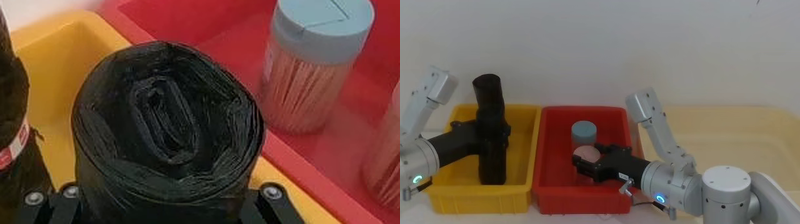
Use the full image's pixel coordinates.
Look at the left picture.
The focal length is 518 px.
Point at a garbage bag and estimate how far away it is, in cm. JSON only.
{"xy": [170, 126], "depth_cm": 11.3}
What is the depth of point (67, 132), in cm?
32.0
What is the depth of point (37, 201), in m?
0.147
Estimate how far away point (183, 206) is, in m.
0.103
